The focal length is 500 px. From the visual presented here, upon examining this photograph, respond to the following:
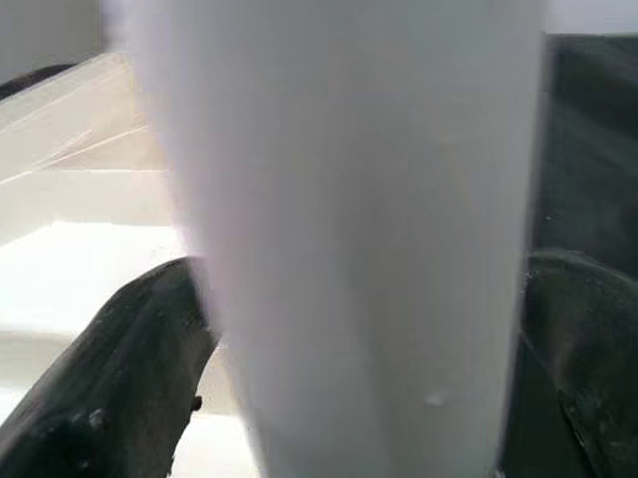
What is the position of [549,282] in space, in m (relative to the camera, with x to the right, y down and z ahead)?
(0.037, 0.007, 0.080)

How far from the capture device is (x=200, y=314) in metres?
0.080

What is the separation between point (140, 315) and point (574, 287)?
0.211ft

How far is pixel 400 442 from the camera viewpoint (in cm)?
6.5

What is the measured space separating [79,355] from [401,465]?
4.5 centimetres

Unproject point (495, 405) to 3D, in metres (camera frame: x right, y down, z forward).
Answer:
(0.027, 0.025, 0.075)

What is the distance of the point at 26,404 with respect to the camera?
6.2 centimetres

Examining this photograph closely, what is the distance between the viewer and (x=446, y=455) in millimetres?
69

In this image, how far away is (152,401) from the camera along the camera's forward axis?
0.221ft

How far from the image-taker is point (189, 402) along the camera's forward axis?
7.8 cm

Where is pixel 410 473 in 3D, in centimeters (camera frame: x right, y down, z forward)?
(1.3, 3.2, 6.9)

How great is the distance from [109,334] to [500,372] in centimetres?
5.4

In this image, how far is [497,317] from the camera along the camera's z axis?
6.8cm

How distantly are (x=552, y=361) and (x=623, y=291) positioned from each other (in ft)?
0.055

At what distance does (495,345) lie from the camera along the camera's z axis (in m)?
0.069

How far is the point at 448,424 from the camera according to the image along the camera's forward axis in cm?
6.6

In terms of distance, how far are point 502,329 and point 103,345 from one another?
0.054 meters
